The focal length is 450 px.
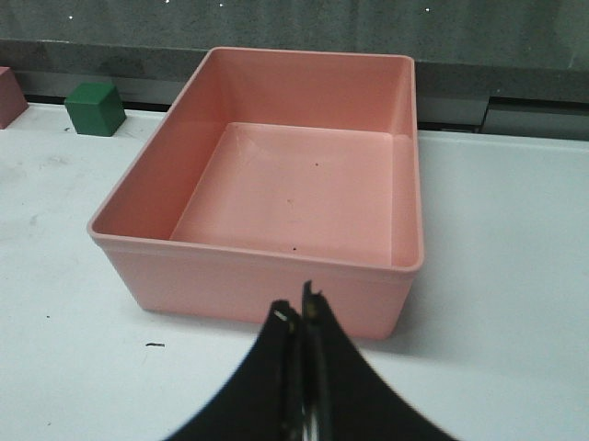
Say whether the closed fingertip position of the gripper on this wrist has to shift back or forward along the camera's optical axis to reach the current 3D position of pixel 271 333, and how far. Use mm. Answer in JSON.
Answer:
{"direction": "back", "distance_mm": 23}

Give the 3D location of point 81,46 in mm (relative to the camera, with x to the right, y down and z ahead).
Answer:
(-267, -208, 582)

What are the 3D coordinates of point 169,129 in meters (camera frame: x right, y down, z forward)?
(-0.117, -0.078, 0.437)

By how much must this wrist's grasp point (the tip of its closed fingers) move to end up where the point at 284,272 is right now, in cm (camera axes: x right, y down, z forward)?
(-0.8, 1.2, 19.9)

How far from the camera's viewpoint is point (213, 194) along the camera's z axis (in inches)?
19.65

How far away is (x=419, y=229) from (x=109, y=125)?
0.442 metres

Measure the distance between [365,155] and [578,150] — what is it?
0.835 feet

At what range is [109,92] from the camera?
1.909 ft

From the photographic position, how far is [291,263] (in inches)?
12.03

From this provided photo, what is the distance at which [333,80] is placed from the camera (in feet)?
1.776

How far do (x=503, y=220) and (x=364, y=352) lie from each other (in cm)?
21.5

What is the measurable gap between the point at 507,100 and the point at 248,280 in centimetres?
41.4

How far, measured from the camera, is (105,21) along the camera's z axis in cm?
62.9

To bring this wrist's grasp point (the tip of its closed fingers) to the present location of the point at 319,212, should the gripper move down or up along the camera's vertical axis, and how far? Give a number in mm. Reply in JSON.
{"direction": "up", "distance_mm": 29}

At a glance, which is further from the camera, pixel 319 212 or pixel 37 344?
pixel 319 212

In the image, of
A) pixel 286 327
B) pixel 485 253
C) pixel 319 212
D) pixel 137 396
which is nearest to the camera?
pixel 286 327

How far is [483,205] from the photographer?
1.584ft

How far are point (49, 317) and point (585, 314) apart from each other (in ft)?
1.493

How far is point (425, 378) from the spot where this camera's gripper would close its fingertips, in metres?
0.266

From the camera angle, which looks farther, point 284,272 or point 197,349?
point 197,349

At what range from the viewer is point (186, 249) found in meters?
0.315

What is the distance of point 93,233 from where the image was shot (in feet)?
1.060

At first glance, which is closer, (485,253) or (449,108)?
(485,253)

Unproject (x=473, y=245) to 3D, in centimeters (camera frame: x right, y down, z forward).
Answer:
(17.6, 3.5, 44.2)

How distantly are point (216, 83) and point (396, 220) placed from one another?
27.9 centimetres

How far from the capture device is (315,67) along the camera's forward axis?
0.534 metres

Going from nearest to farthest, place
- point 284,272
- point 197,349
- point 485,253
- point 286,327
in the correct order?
point 286,327, point 284,272, point 197,349, point 485,253
